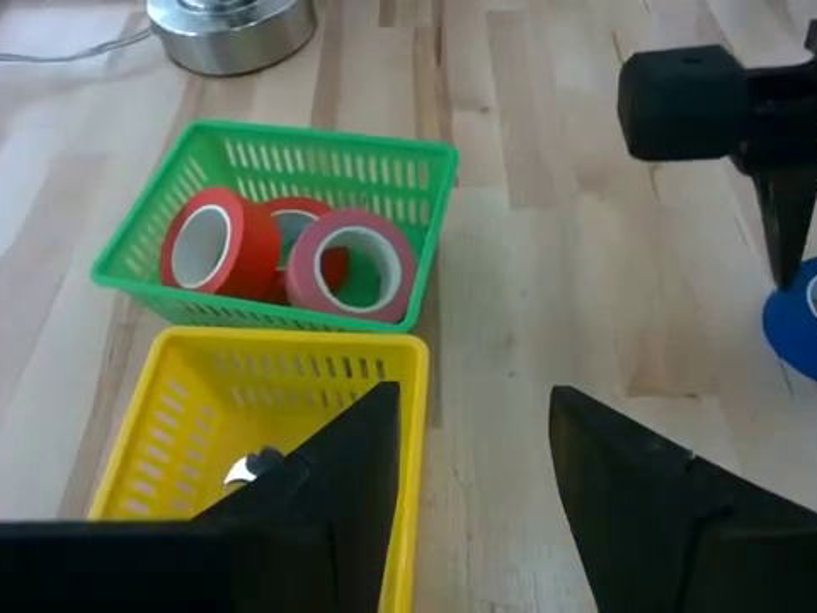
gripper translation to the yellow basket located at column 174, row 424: 11.6 cm to the left, 6.8 cm down and 10.3 cm forward
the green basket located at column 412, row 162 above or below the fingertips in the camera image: Above
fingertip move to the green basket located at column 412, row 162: 1.7 cm to the left, 3.0 cm up and 19.8 cm forward
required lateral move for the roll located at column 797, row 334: Right
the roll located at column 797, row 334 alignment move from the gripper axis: 16.5 cm to the right and 4.3 cm down
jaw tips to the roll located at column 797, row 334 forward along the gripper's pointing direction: 14.3 cm
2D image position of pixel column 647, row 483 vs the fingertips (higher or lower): Lower
